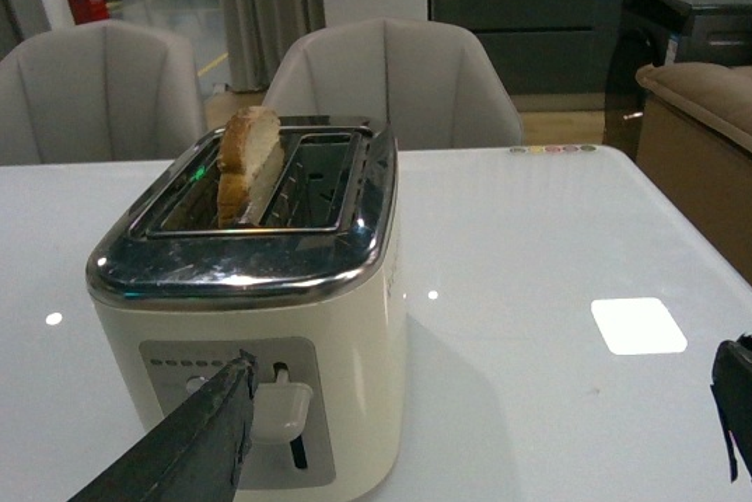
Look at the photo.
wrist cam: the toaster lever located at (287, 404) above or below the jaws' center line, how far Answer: 4.7 inches down
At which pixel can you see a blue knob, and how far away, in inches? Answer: Blue knob not found
